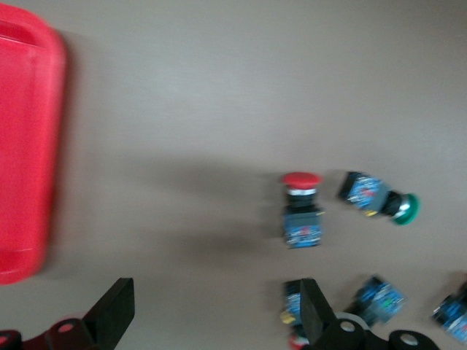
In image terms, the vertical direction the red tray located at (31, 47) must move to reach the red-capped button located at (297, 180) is down.
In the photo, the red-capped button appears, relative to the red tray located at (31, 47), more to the right.
